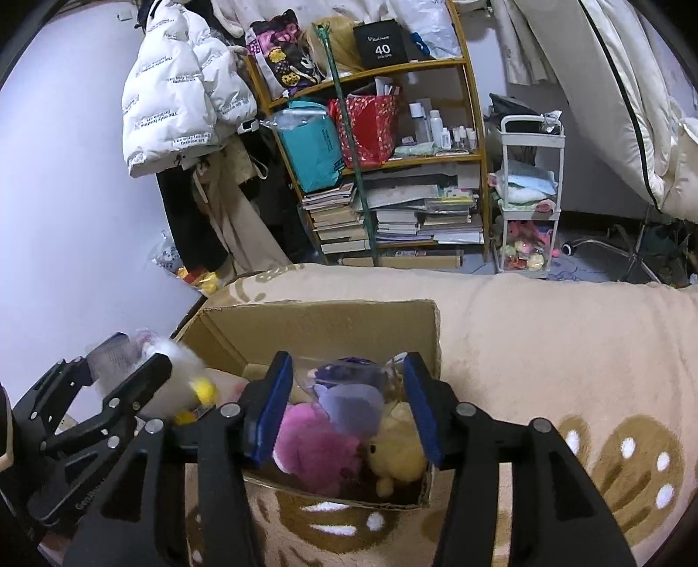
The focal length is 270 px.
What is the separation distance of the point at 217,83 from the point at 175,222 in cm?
52.3

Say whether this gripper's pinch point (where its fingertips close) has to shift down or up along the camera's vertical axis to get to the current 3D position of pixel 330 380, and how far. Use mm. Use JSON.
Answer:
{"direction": "down", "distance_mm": 28}

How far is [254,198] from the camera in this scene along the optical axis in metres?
0.996

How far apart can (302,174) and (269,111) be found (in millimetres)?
269

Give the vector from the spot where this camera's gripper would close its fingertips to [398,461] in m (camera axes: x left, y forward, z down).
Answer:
(-0.028, 0.002, 0.063)

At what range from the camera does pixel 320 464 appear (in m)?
0.138

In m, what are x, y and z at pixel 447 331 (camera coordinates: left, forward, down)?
(-0.118, 0.302, 0.050)

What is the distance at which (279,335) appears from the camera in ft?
0.864

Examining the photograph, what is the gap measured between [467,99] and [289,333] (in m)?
1.029

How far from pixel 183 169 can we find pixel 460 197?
983 millimetres

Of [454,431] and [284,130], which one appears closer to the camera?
[454,431]

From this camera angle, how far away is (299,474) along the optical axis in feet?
0.447

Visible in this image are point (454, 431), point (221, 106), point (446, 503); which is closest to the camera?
point (454, 431)

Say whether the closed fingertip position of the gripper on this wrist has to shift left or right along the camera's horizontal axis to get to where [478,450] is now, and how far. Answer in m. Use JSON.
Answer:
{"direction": "right", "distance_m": 0.033}

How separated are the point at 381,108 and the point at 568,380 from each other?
84.1 centimetres

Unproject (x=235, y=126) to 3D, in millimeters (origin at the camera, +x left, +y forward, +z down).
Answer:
(380, 734, -553)

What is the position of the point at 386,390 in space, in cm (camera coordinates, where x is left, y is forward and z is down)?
(-2.7, 17.6, 7.0)

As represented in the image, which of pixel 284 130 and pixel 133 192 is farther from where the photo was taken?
pixel 133 192

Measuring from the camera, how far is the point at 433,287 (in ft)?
1.191

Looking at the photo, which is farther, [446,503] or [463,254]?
[463,254]

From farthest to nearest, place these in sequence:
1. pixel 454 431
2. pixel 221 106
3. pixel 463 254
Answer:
pixel 463 254, pixel 221 106, pixel 454 431

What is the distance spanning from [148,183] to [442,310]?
122.6 centimetres

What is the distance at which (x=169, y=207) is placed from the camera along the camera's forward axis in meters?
0.809

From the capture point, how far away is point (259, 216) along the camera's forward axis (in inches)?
40.34

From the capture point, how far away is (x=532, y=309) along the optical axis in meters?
0.284

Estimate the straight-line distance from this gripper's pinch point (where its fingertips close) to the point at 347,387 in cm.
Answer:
5.3

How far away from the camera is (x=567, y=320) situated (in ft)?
0.825
